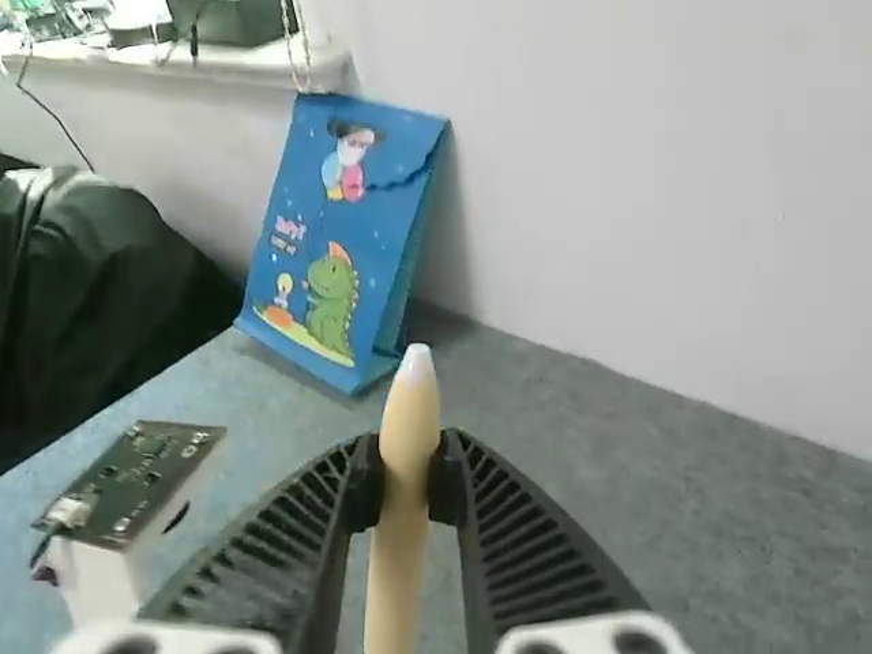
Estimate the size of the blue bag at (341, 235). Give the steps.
True size ≈ 27.9 cm
Edge pixels: (310, 371), (372, 103)
Apparent size = √((372 - 310)² + (371 - 103)²) = 275 px
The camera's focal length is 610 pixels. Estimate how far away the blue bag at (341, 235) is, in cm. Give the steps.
Depth = focal length × true size / apparent size = 610 × 27.9 / 275 = 61.9 cm
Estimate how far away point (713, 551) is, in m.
0.403
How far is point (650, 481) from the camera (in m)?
0.452
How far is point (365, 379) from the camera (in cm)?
59.1
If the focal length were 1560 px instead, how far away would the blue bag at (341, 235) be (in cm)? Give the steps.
Depth = focal length × true size / apparent size = 1560 × 27.9 / 275 = 158.3 cm
